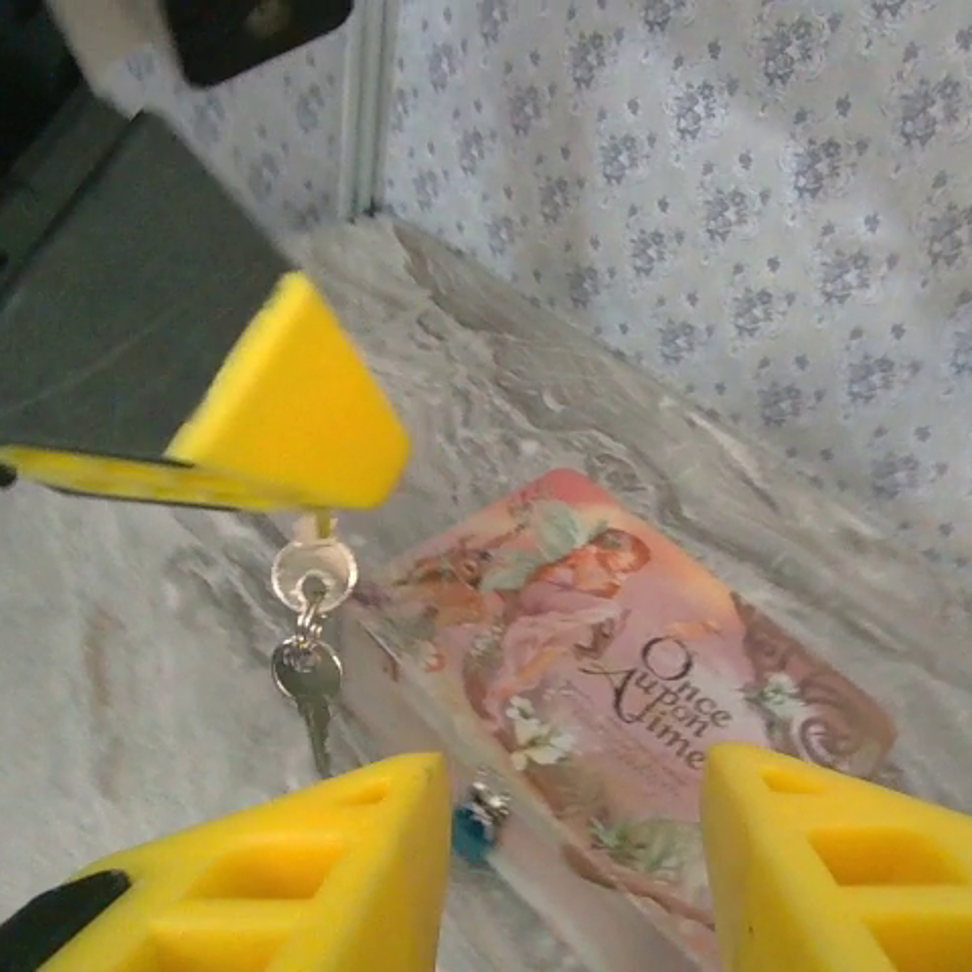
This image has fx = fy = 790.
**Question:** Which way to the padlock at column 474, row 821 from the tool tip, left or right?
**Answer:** left

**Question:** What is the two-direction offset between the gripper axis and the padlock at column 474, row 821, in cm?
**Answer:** 4.5 to the left, 22.5 down

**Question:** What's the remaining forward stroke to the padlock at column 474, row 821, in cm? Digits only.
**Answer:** 18.9

